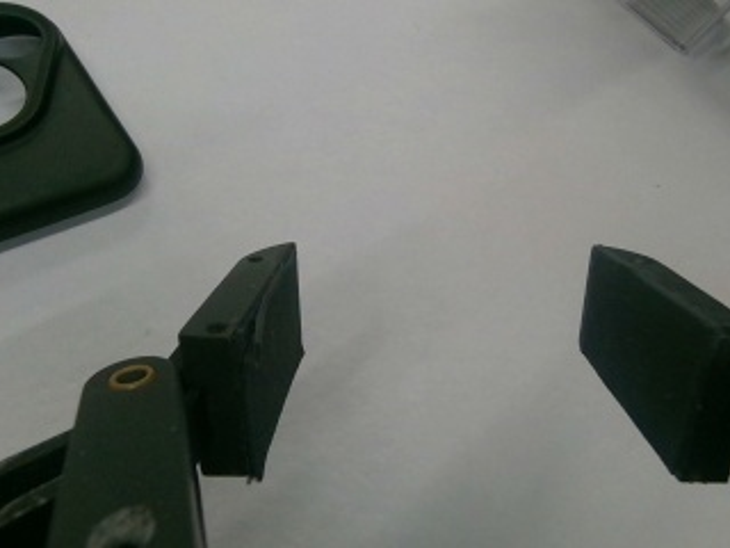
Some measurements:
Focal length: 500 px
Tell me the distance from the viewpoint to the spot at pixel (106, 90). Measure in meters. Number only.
0.174

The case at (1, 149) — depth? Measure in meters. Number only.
0.144

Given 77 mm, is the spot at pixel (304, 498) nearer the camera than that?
No.

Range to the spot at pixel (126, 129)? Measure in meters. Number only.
0.170

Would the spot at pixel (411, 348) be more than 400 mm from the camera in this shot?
No.

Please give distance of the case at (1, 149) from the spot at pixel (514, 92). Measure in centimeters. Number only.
20.5

